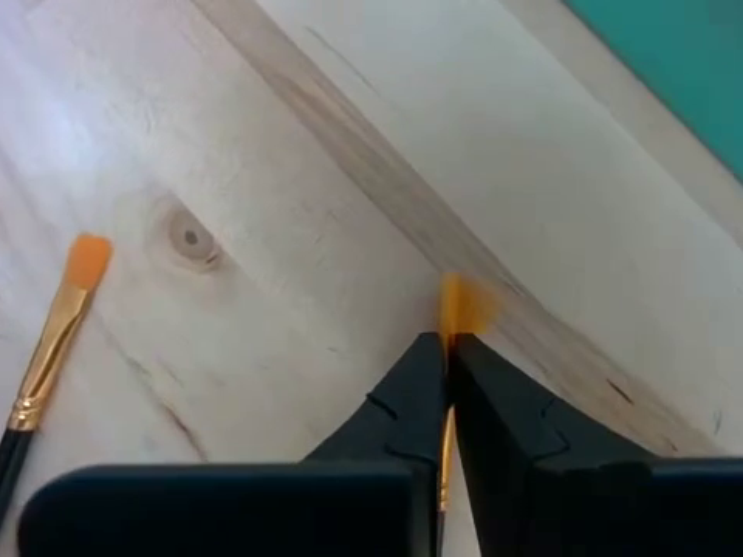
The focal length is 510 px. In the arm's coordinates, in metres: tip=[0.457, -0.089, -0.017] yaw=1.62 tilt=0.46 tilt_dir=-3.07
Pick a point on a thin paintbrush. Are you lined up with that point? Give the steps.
Thin paintbrush: pixel (90, 254)
Spot straight below the gripper: (456, 359)
Gap right in the image ≈ -0.074 m
Gap up in the image ≈ 0.021 m
Image right, in the arm's axes = (cos(yaw), sin(yaw)) = (cos(1.62), sin(1.62)) = (-0.049, 0.999)
Image up, in the arm's axes = (-sin(yaw), cos(yaw)) = (-0.999, -0.049)
Move = gap right × image right + gap up × image up = -0.074 × (-0.049, 0.999) + 0.021 × (-0.999, -0.049) = (-0.017, -0.075) m
Target = tip + move = (0.457, -0.089) + (-0.017, -0.075) = (0.440, -0.164) m
Distance to move = √((-0.017)² + (-0.075)²) = 0.077 m
Lined up (within 0.02 m)? 0.077 ≥ 0.02, so no
